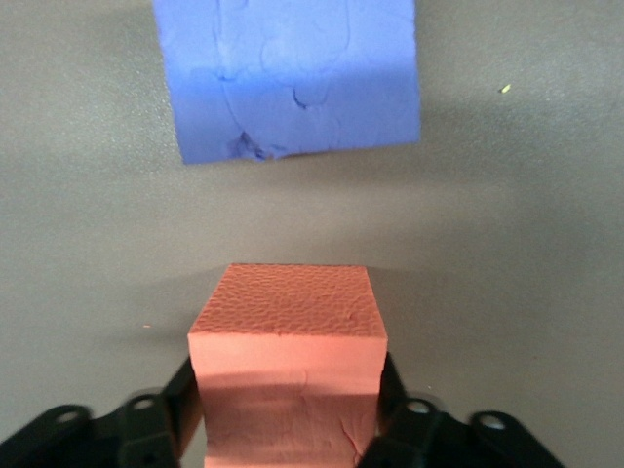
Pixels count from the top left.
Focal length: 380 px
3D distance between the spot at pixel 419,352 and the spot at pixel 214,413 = 0.097 meters.
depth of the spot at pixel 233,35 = 0.086 meters.
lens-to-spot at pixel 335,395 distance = 0.124 meters.
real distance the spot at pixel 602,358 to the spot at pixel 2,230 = 0.278 meters.
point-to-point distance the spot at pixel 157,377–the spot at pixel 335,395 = 0.102 meters.
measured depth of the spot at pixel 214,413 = 0.127 meters.
